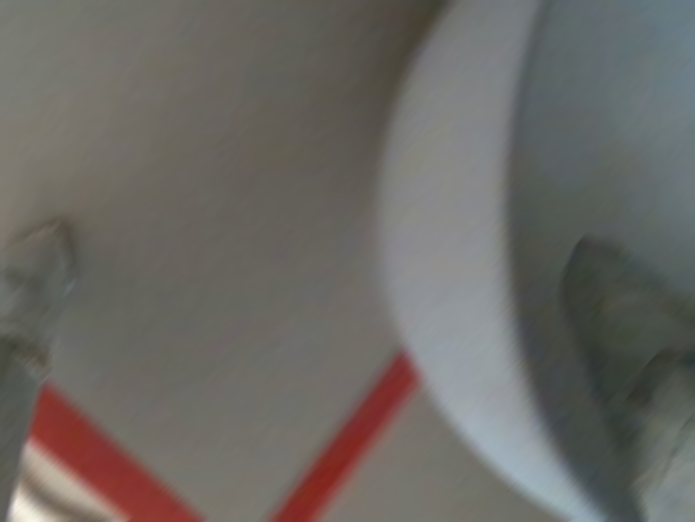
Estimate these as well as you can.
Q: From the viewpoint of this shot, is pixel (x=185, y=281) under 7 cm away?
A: no
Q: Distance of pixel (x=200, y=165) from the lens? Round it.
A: ~14 cm
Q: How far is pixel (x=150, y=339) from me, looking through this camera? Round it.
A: ~13 cm
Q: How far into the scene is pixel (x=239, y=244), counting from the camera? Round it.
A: ~14 cm
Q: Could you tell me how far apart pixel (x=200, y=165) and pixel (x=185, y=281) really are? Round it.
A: ~2 cm
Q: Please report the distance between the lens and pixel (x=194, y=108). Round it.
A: ~14 cm
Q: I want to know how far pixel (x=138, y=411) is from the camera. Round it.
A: ~13 cm
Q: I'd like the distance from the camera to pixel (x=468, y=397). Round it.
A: ~12 cm
